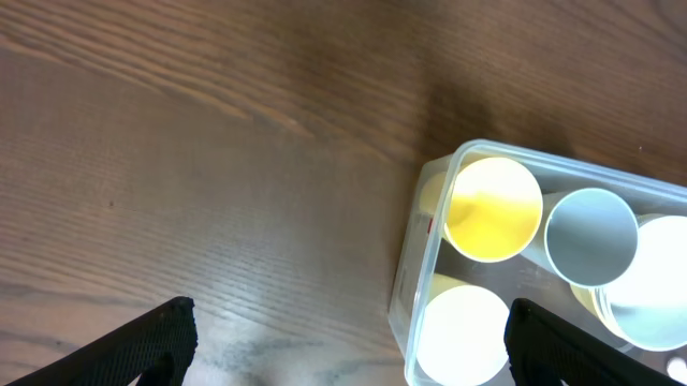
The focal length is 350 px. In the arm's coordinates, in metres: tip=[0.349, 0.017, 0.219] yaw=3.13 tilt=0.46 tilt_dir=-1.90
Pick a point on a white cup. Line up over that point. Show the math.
White cup: pixel (462, 346)
Going straight down, the gripper lands at: (307, 224)
Offset right in the picture ≈ 0.109 m
Offset up in the picture ≈ -0.081 m
Picture right, in the arm's axes = (cos(yaw), sin(yaw)) = (cos(3.13), sin(3.13)) = (-1.000, 0.012)
Picture up, in the arm's axes = (-sin(yaw), cos(yaw)) = (-0.012, -1.000)
Move = offset right · picture right + offset up · picture up = 0.109 · (-1.000, 0.012) + (-0.081) · (-0.012, -1.000) = (-0.108, 0.082) m
Goal = tip + move = (0.349, 0.017) + (-0.108, 0.082) = (0.241, 0.099) m
Length of the move = √((-0.108)² + 0.082²) = 0.136 m
Lined up before moving (within 0.02 m)? 0.136 ≥ 0.02, so no
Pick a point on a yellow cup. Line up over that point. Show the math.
Yellow cup: pixel (495, 209)
Going straight down, the gripper lands at: (307, 224)
Offset right in the picture ≈ 0.160 m
Offset up in the picture ≈ 0.016 m
Picture right, in the arm's axes = (cos(yaw), sin(yaw)) = (cos(3.13), sin(3.13)) = (-1.000, 0.012)
Picture up, in the arm's axes = (-sin(yaw), cos(yaw)) = (-0.012, -1.000)
Move = offset right · picture right + offset up · picture up = 0.160 · (-1.000, 0.012) + 0.016 · (-0.012, -1.000) = (-0.160, -0.014) m
Goal = tip + move = (0.349, 0.017) + (-0.160, -0.014) = (0.189, 0.003) m
Length of the move = √((-0.160)² + (-0.014)²) = 0.161 m
Lined up before moving (within 0.02 m)? 0.161 ≥ 0.02, so no
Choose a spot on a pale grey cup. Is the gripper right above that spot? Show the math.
Pale grey cup: pixel (583, 247)
Going straight down, the gripper lands at: (307, 224)
Offset right in the picture ≈ 0.231 m
Offset up in the picture ≈ -0.014 m
Picture right, in the arm's axes = (cos(yaw), sin(yaw)) = (cos(3.13), sin(3.13)) = (-1.000, 0.012)
Picture up, in the arm's axes = (-sin(yaw), cos(yaw)) = (-0.012, -1.000)
Move = offset right · picture right + offset up · picture up = 0.231 · (-1.000, 0.012) + (-0.014) · (-0.012, -1.000) = (-0.231, 0.017) m
Goal = tip + move = (0.349, 0.017) + (-0.231, 0.017) = (0.118, 0.034) m
Length of the move = √((-0.231)² + 0.017²) = 0.232 m
Lined up (within 0.02 m)? 0.232 ≥ 0.02, so no
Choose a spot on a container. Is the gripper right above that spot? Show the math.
Container: pixel (516, 279)
Going straight down, the gripper lands at: (307, 224)
Offset right in the picture ≈ 0.212 m
Offset up in the picture ≈ -0.058 m
Picture right, in the arm's axes = (cos(yaw), sin(yaw)) = (cos(3.13), sin(3.13)) = (-1.000, 0.012)
Picture up, in the arm's axes = (-sin(yaw), cos(yaw)) = (-0.012, -1.000)
Move = offset right · picture right + offset up · picture up = 0.212 · (-1.000, 0.012) + (-0.058) · (-0.012, -1.000) = (-0.211, 0.061) m
Goal = tip + move = (0.349, 0.017) + (-0.211, 0.061) = (0.138, 0.078) m
Length of the move = √((-0.211)² + 0.061²) = 0.220 m
Lined up (within 0.02 m)? 0.220 ≥ 0.02, so no
